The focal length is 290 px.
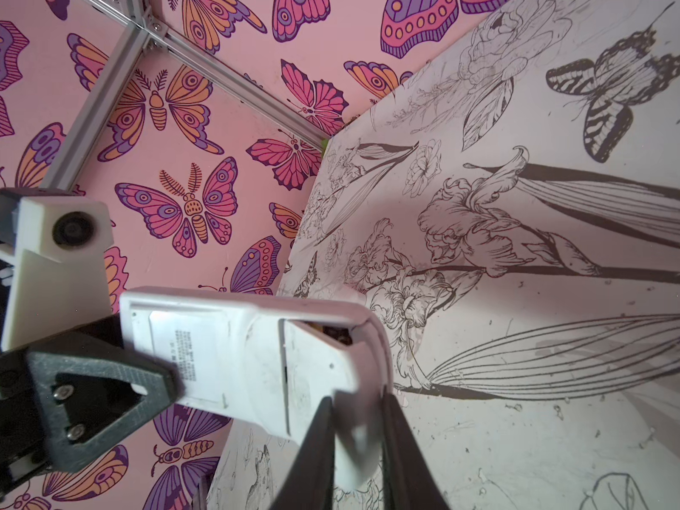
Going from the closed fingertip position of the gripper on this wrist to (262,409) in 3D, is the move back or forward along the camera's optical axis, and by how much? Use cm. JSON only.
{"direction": "forward", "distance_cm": 3.2}

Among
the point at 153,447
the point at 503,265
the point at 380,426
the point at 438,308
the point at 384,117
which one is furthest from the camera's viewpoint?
the point at 153,447

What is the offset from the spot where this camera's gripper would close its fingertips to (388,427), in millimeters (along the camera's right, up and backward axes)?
(8, 5, 18)

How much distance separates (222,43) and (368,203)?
1.389ft

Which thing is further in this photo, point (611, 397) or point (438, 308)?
point (438, 308)

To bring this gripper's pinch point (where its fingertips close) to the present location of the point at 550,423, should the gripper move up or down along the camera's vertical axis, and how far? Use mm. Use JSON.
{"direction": "down", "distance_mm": 33}

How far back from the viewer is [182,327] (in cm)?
14.3

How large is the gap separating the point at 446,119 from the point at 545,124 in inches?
4.71

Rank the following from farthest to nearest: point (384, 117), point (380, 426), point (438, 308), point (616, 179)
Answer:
point (384, 117) → point (438, 308) → point (616, 179) → point (380, 426)

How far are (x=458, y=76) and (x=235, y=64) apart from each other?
0.469 m

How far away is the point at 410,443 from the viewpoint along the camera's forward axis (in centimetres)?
7.2

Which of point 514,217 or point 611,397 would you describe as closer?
point 611,397

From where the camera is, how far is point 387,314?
0.926ft

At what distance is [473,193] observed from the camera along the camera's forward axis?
9.39 inches

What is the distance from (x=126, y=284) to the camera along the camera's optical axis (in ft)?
1.792

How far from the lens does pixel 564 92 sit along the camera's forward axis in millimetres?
195

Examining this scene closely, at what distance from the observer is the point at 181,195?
1.922 ft

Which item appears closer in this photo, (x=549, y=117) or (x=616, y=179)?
(x=616, y=179)

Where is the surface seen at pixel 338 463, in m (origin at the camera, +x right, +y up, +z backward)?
(0.000, -0.067, -0.100)

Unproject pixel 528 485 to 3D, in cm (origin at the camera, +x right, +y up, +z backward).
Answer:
(9.7, -11.1, -14.4)

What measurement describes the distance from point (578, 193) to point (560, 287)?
5.7 centimetres

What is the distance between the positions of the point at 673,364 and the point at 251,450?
1.603 ft

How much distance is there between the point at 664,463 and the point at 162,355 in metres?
0.224

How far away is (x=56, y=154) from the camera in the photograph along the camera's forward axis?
49.5cm

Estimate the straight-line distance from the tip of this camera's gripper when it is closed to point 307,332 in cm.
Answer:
3.1

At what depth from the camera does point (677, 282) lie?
4.69 inches

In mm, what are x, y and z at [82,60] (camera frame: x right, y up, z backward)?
(-440, 315, -515)
